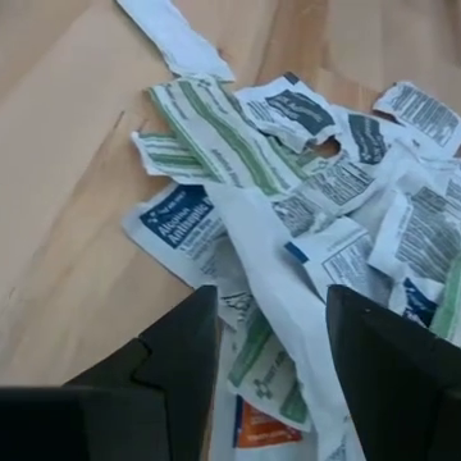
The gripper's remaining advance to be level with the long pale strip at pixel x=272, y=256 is 3 cm.
